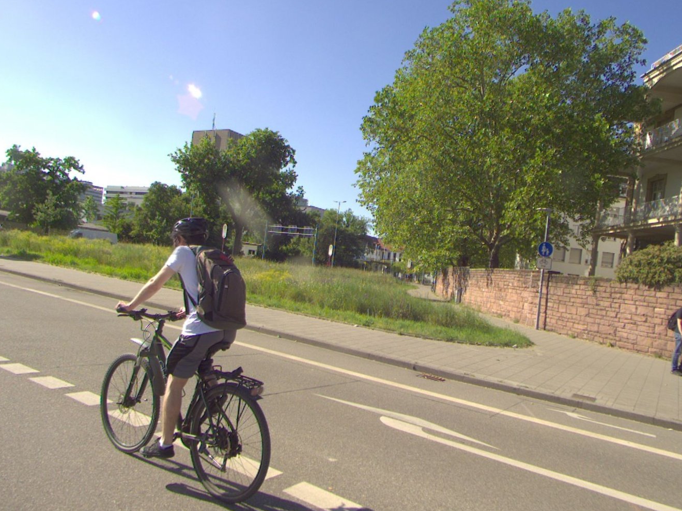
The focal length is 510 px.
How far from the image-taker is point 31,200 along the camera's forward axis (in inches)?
2614

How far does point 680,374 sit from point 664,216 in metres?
25.3

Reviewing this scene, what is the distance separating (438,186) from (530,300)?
11.8 meters

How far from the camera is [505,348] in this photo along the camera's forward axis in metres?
12.9

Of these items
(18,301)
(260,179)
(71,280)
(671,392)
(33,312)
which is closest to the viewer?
(671,392)

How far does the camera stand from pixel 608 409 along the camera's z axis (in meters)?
7.67

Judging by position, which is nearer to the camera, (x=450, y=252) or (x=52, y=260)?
(x=52, y=260)

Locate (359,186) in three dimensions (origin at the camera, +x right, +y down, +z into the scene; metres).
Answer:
(1.77, -6.02, 46.21)

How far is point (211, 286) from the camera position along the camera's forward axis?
3.28 m

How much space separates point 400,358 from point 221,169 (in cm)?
3150

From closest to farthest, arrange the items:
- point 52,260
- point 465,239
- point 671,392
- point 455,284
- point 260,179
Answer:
point 671,392, point 52,260, point 455,284, point 260,179, point 465,239

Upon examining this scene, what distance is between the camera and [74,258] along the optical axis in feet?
82.9

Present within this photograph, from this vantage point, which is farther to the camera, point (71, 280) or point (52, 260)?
point (52, 260)

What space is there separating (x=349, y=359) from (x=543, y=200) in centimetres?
1975

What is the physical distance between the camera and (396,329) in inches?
527

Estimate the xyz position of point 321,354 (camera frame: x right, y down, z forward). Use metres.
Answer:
(-0.37, 1.86, 9.91)

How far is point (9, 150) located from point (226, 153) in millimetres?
41486

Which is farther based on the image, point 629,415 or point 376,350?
point 376,350

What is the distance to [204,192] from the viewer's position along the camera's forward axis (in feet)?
127

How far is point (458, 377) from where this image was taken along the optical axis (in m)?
9.07

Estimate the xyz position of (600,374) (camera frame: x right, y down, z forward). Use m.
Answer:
(5.56, 2.45, 10.62)

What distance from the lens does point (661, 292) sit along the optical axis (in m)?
14.9

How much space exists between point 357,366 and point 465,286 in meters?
23.0
